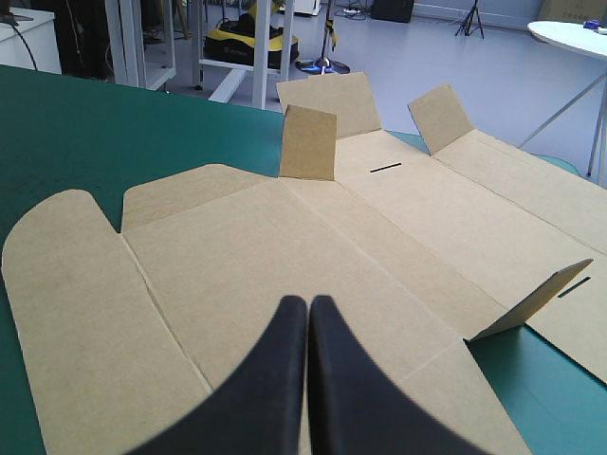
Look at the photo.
Question: Find the depth of the box located at (x=313, y=257). (Unit: centimetres) Answer in a sentence.
Answer: Seen from the camera, the box located at (x=313, y=257) lies at a depth of 47.1cm.

Question: Find the depth of point (x=478, y=119). (Unit: centimetres) Answer in a sentence.
Answer: Seen from the camera, point (x=478, y=119) lies at a depth of 279.8cm.

Question: Find the depth of point (x=339, y=347). (Unit: centimetres) Answer in a sentence.
Answer: Seen from the camera, point (x=339, y=347) lies at a depth of 9.2cm.

Question: Find the depth of point (x=168, y=68). (Unit: centimetres) Answer in a sentence.
Answer: Seen from the camera, point (x=168, y=68) lies at a depth of 256.6cm.

Question: Find the depth of point (x=137, y=391). (Unit: centimetres) Answer in a sentence.
Answer: Seen from the camera, point (x=137, y=391) lies at a depth of 32.3cm.

Question: Find the depth of point (x=290, y=259). (Unit: centimetres) Answer in a sentence.
Answer: Seen from the camera, point (x=290, y=259) lies at a depth of 46.5cm.

Question: Let me know the depth of point (x=429, y=72). (Unit: centimetres) Answer in a sentence.
Answer: Relative to the camera, point (x=429, y=72) sits at a depth of 349.2cm.

Question: The box located at (x=313, y=257) to point (x=478, y=119), how far? (Unit: centimetres) Answer in a sentence.
Answer: Measured in 3D, the distance from the box located at (x=313, y=257) to point (x=478, y=119) is 260.7cm.

